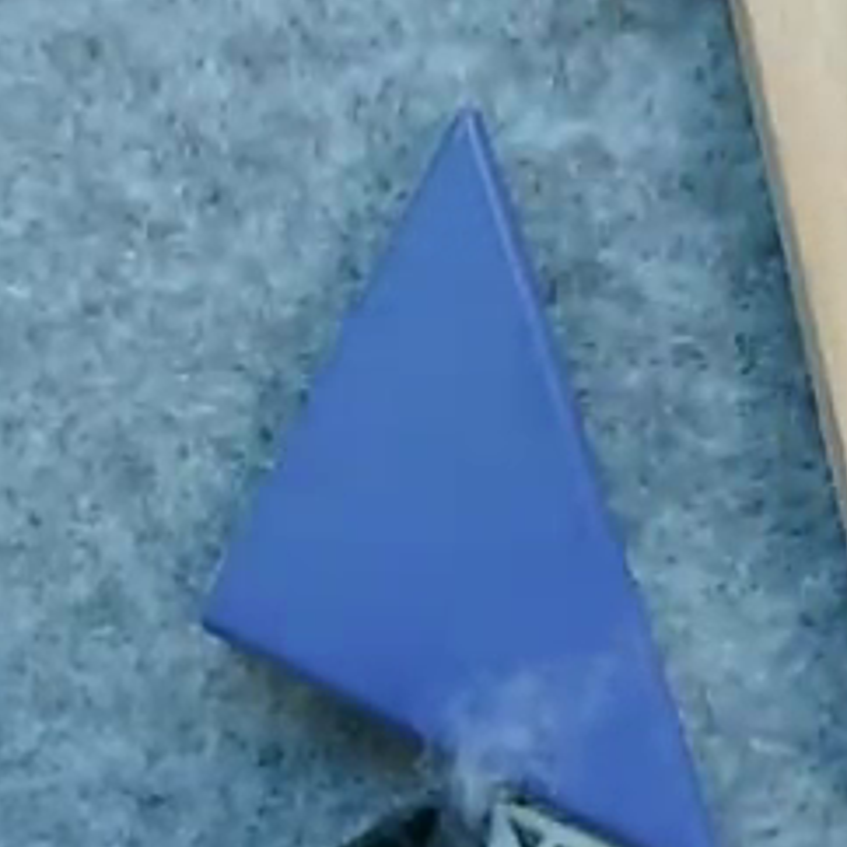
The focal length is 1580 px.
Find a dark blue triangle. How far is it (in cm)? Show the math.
Location: (463, 547)
Endpoints: (205, 622), (600, 490)
Size in pixels = √((600 − 205)² + (622 − 490)²) = 416 px
True size ≈ 3.2 cm
Distance from the camera = focal length × true size ÷ size in pixels = 1580 × 3.2 ÷ 416 = 12.2 cm
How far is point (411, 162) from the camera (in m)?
0.133
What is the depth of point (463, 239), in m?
0.124
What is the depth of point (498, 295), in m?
0.123
